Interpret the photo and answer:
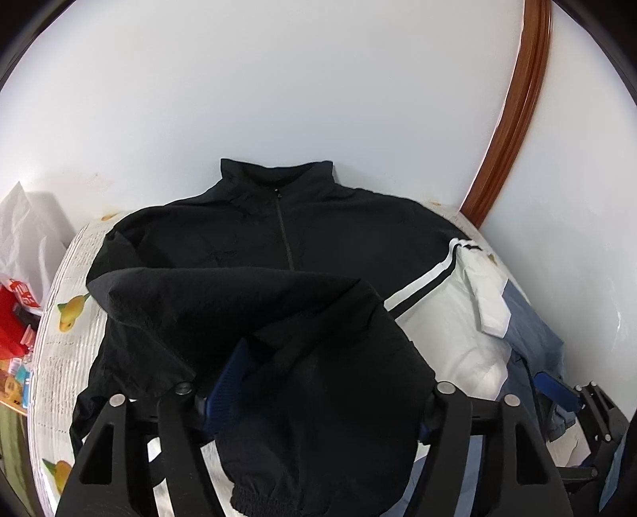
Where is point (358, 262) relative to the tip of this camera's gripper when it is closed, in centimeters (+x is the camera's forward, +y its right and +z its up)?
(22.2, 6.2, 5.3)

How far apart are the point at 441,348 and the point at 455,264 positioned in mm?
159

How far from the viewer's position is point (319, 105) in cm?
33.6

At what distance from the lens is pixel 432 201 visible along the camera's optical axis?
1.842ft

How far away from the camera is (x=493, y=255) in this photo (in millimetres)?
443

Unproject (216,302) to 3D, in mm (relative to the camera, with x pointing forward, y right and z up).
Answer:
(97, -42, -11)

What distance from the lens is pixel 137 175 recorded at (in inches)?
12.74

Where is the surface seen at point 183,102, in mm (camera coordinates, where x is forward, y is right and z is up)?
(266, -204, 268)

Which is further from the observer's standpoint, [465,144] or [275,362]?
[465,144]

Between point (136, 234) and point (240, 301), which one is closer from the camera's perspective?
point (240, 301)

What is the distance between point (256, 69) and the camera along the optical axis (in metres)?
0.263

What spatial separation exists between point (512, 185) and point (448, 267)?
36.6 cm

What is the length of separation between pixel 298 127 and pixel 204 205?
0.670 ft

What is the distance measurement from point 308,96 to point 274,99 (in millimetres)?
55

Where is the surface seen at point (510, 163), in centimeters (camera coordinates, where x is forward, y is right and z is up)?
(42.7, 49.5, 28.5)

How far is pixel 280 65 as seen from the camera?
10.54 inches

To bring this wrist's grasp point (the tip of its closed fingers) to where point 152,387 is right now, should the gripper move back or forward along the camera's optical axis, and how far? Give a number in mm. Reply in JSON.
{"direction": "forward", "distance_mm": 54}

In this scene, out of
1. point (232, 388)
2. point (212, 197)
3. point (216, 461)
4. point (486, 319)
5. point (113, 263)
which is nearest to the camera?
point (232, 388)

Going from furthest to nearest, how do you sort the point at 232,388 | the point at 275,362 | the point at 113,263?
the point at 113,263 → the point at 275,362 → the point at 232,388

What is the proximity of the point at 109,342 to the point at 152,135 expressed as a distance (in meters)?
0.319

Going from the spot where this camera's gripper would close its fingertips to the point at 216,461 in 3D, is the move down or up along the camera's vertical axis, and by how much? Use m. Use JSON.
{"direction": "down", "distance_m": 0.128}

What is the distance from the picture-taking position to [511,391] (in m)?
0.229

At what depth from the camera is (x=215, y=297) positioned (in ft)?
0.319

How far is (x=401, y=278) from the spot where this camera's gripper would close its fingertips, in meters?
0.252

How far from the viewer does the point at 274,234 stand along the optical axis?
362mm

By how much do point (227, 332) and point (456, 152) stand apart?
0.606 m

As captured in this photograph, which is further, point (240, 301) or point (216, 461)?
point (216, 461)
